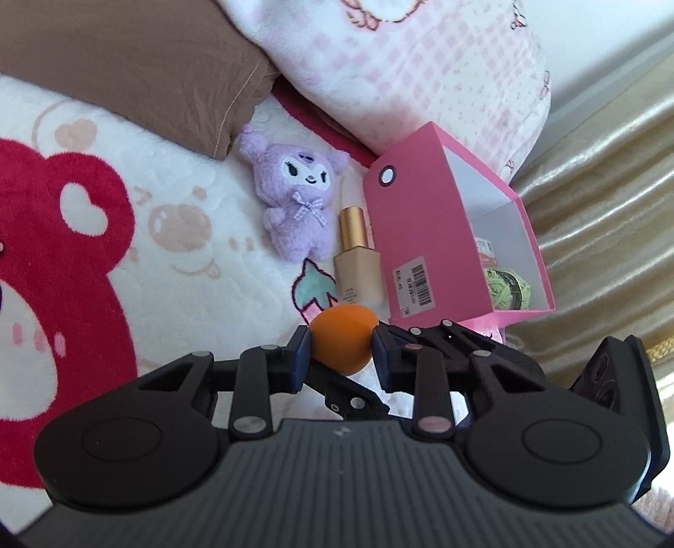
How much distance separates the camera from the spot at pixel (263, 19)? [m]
0.185 m.
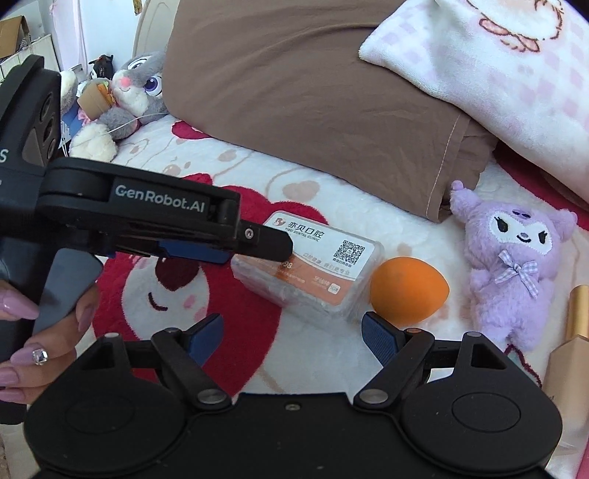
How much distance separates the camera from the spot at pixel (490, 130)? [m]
0.167 m.
